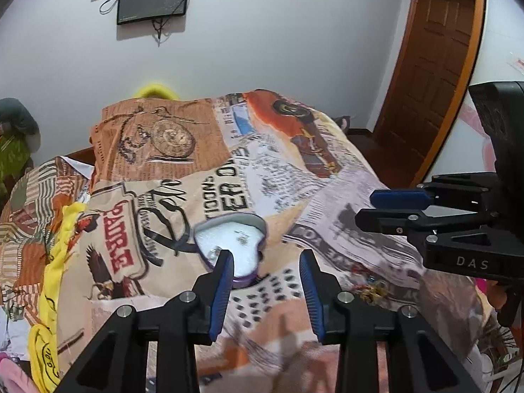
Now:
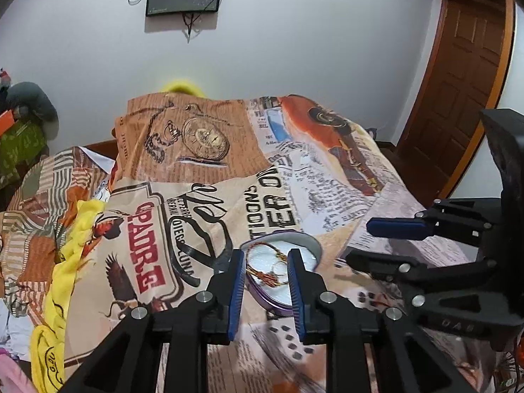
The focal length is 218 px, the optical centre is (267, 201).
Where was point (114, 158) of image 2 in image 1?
[93, 163]
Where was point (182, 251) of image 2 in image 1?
[148, 236]
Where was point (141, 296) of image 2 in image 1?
[114, 276]
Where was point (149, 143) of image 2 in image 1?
[122, 147]
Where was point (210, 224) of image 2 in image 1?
[171, 212]
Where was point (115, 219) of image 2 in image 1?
[93, 215]
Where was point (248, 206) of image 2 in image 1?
[204, 194]
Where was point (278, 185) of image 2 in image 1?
[234, 174]
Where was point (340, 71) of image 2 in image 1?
[310, 62]
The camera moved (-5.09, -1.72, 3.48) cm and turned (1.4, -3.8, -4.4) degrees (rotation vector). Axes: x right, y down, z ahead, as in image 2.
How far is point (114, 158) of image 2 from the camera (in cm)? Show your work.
Same point in image 1: (93, 163)
Lens distortion: too large to triangulate
Depth ~ 65.9 cm
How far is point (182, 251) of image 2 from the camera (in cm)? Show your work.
Same point in image 1: (148, 236)
Lens distortion: too large to triangulate
Depth ~ 24.7 cm
